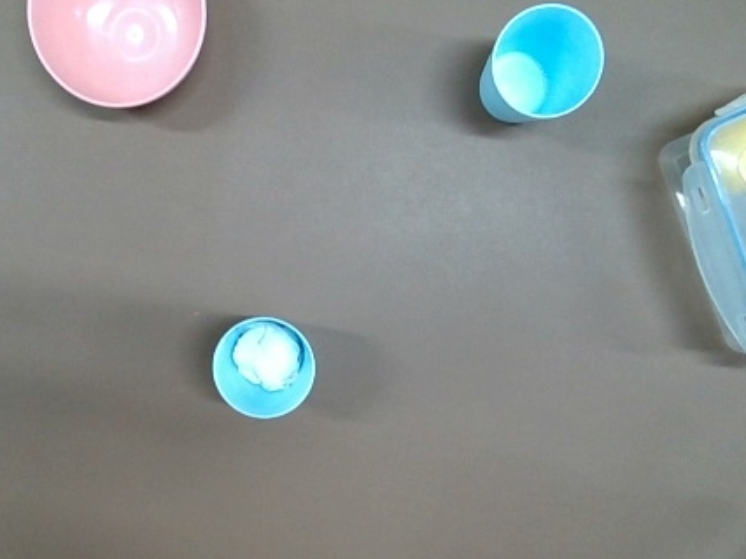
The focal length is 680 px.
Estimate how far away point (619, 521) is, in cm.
59.7
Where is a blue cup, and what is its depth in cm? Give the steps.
Position in the image: (541, 70)
Edges: (541, 6), (541, 118)
Apparent span = 118 - 6 = 112 px
Real span ~ 8.4 cm
Depth = focal length * real span / apparent span = 680 * 8.4 / 112 = 51.0 cm
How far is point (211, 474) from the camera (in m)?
0.61
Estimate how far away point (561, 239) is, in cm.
56.2
